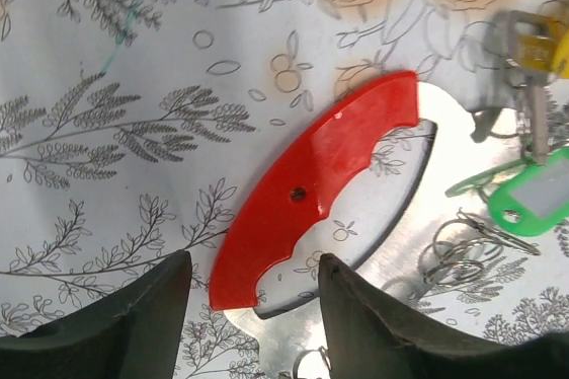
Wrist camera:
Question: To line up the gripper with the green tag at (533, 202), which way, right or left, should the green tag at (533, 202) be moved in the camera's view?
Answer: left

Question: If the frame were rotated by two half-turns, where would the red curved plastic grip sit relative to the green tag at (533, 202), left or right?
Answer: left

